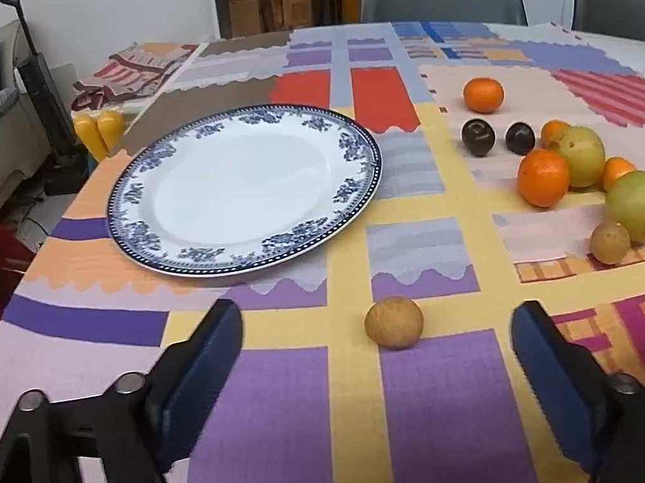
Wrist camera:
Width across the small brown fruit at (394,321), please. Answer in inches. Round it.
1 in
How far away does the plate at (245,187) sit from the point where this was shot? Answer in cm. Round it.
28 cm
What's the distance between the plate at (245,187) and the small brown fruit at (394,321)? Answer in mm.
165 mm
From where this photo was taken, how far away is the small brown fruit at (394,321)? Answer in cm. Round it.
17 cm
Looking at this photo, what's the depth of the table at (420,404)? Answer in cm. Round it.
16 cm
